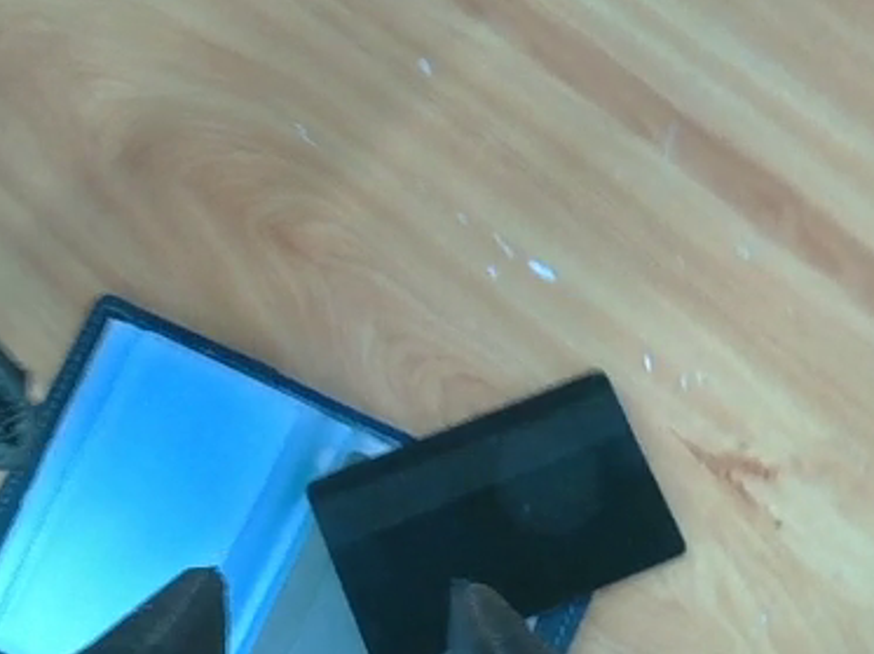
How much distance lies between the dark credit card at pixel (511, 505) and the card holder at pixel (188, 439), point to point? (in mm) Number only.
87

